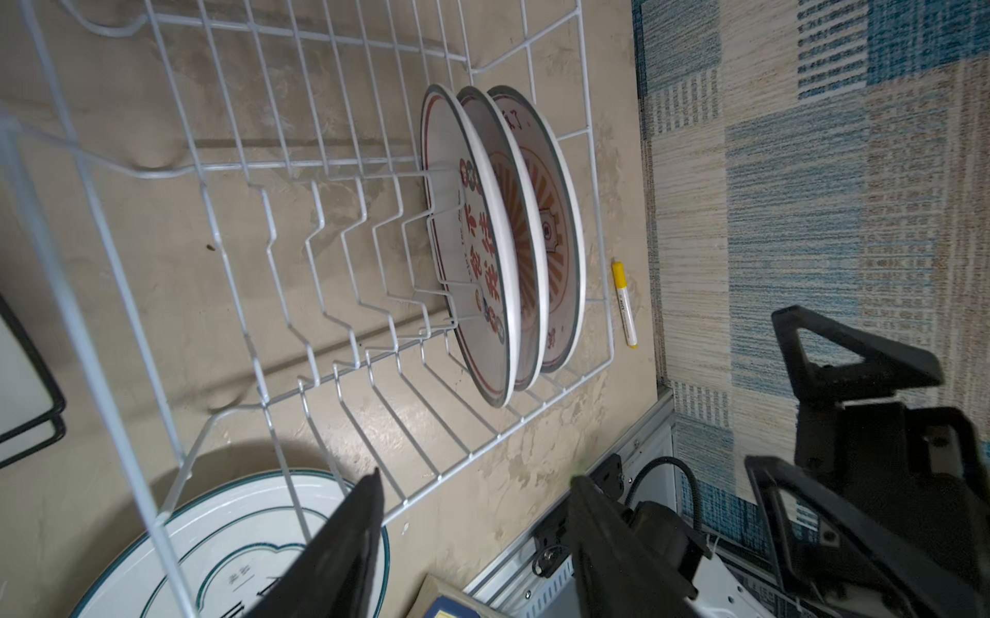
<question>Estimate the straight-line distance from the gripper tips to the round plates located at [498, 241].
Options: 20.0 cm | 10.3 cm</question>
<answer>10.3 cm</answer>
